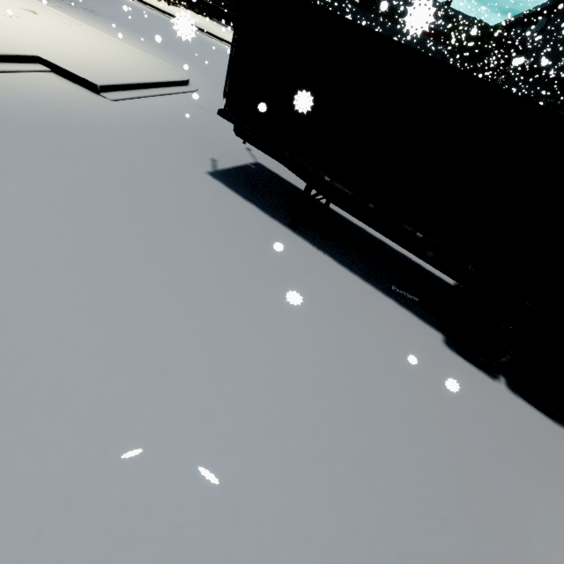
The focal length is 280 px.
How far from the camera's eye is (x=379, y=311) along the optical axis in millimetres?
5445

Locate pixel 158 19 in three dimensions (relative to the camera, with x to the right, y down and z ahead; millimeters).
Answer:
(-9337, -19770, 21266)

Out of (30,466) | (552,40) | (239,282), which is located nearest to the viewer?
(30,466)

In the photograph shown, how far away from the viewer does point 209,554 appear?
7.85ft

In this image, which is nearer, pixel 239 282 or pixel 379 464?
pixel 379 464

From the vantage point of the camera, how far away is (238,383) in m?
3.51

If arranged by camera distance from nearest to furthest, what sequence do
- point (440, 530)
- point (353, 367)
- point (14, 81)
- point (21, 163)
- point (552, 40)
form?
1. point (440, 530)
2. point (353, 367)
3. point (21, 163)
4. point (14, 81)
5. point (552, 40)

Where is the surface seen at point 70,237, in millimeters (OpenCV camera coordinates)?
(-3166, -668, 4230)

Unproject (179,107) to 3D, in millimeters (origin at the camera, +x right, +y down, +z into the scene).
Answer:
(-3530, -6014, 9695)

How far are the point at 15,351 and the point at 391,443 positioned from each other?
14.7 ft

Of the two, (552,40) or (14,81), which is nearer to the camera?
(14,81)

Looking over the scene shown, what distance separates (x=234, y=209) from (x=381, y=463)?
5.29m

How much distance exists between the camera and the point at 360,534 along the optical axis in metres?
2.84

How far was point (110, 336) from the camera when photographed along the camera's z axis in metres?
3.41

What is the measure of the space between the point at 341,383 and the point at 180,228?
3.84 metres

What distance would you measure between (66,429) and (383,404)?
3.74 m

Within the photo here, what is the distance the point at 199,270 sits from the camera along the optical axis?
464 cm

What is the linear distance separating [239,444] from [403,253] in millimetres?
6316

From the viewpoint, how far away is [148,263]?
4.39 meters

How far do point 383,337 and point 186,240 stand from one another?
12.8 ft

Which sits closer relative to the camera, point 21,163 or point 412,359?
point 412,359

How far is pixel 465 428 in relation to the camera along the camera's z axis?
418 cm

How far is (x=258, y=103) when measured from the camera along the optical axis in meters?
5.66
